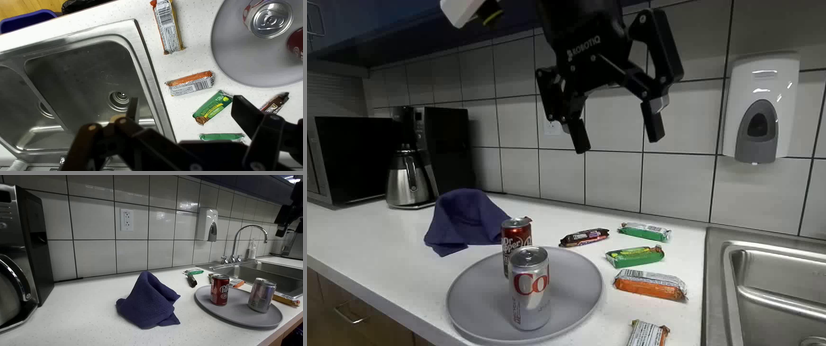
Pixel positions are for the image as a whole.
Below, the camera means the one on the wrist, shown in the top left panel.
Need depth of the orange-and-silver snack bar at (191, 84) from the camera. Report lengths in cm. About 42.4 cm from the camera.
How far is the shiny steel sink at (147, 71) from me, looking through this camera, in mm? About 450 mm from the camera.
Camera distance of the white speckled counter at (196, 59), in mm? Close to 410 mm.
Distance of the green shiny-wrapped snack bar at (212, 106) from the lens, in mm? It's about 469 mm away.
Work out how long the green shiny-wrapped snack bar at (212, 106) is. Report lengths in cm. Maybe 12.2 cm.
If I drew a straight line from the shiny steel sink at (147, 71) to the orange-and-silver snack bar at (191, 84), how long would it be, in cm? Somewhere around 11.8 cm.
